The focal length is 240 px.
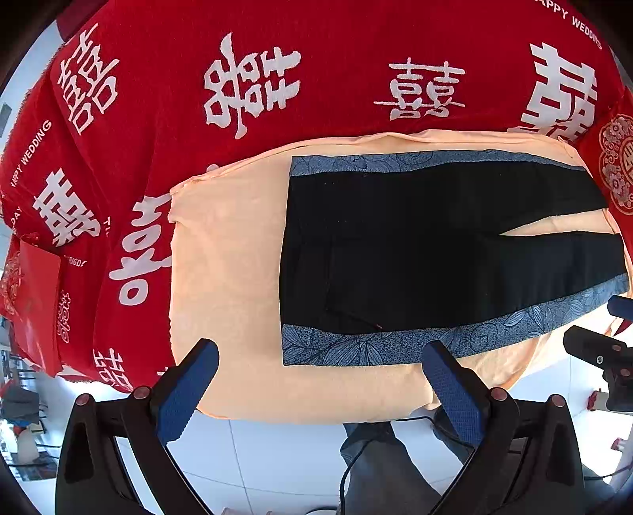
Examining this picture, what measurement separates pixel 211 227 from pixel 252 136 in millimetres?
212

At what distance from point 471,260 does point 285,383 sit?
0.328 metres

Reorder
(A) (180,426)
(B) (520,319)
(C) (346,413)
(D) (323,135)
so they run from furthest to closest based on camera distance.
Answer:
(D) (323,135) → (C) (346,413) → (B) (520,319) → (A) (180,426)

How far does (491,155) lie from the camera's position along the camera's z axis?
0.373m

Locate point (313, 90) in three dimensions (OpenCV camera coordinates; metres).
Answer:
(-0.006, -0.330, 0.353)

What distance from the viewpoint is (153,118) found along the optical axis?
32.5cm

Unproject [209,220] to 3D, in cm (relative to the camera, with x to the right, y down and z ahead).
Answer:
(-22.1, -10.5, 45.7)

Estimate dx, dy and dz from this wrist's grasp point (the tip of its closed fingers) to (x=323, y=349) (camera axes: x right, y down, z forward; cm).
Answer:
(1.0, 7.6, 19.9)

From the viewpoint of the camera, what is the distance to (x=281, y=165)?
1.561ft

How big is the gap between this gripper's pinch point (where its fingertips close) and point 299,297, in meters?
0.228

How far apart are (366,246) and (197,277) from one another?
31.2 cm

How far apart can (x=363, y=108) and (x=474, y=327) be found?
433 mm

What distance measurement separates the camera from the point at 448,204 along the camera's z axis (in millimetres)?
364

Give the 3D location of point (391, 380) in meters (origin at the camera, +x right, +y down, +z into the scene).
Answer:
(0.117, 0.169, 0.335)

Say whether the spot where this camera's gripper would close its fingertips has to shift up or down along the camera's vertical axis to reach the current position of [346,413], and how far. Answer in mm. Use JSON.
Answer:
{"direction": "down", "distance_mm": 192}

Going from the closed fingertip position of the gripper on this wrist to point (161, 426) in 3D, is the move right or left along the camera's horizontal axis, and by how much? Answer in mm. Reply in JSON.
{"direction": "left", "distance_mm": 53}

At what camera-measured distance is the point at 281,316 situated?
1.165 feet

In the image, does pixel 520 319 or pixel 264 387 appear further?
pixel 264 387

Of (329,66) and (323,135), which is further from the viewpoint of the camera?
(323,135)

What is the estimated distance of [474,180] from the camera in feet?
1.196

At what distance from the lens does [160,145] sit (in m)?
0.393

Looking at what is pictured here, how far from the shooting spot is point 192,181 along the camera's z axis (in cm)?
51.4

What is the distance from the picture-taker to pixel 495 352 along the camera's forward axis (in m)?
0.267

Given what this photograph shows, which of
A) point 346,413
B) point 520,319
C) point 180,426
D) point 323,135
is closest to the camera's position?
point 180,426

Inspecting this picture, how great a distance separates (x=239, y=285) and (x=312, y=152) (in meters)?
0.315

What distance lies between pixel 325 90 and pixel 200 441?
49.30 inches

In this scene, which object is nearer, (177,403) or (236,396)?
(177,403)
